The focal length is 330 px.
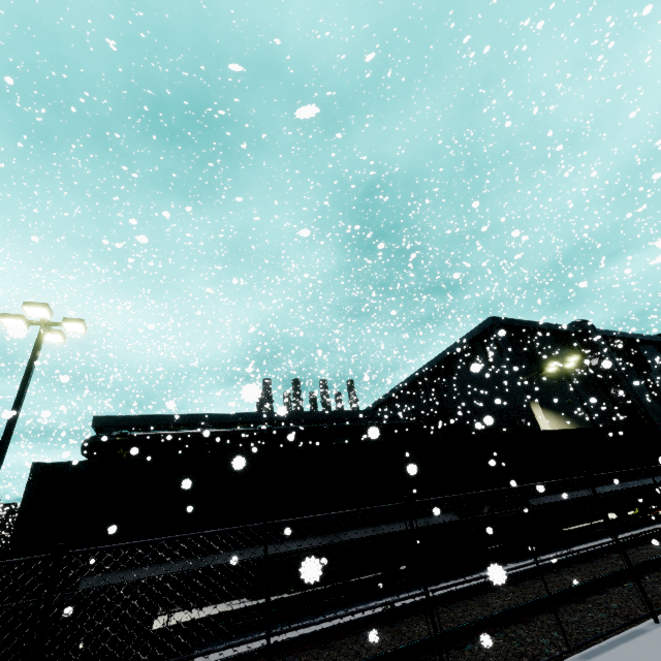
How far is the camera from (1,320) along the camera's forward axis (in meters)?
11.7

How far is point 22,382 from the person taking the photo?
36.1 feet

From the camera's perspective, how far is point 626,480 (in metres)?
14.5

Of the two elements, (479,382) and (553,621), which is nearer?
(553,621)

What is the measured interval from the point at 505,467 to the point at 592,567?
3.97 m

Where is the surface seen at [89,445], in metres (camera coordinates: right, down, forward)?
(-16.02, 7.65, 21.95)

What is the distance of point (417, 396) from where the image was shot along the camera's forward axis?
3934 centimetres

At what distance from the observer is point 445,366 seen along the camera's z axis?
35344mm

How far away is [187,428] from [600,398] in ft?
118

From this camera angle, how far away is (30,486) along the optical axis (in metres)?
7.46

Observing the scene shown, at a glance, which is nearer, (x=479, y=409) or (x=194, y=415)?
(x=194, y=415)

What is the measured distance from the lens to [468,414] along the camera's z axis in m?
32.1

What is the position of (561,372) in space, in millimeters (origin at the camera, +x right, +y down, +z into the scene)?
(21313, 3862, 30516)

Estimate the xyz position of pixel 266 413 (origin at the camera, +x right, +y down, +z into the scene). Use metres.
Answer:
(-5.29, 6.93, 27.55)

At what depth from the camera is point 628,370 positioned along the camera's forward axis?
114 ft

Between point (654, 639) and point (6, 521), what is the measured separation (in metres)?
78.8

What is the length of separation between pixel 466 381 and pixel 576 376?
978 cm

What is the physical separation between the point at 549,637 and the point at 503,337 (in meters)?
27.0

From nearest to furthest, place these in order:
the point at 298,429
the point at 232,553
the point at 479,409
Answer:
1. the point at 232,553
2. the point at 298,429
3. the point at 479,409

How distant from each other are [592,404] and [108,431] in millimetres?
39494

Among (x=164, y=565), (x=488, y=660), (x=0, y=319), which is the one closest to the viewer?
(x=488, y=660)

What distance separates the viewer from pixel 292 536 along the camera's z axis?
348 inches

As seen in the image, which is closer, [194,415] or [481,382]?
[194,415]
